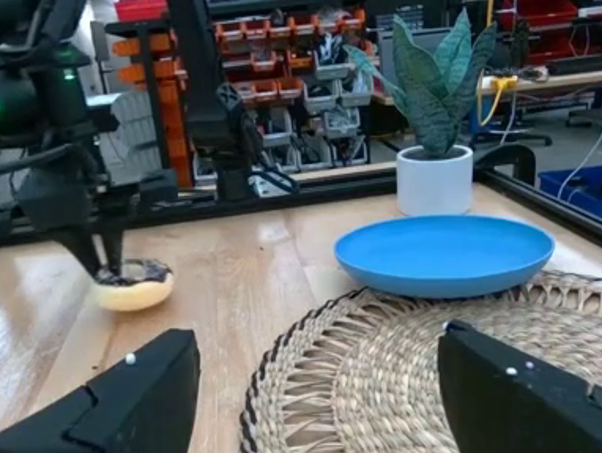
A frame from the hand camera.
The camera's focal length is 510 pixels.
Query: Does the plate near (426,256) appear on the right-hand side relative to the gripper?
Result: yes
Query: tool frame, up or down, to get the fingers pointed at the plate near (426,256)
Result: down
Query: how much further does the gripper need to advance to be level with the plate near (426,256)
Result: 0.388 m
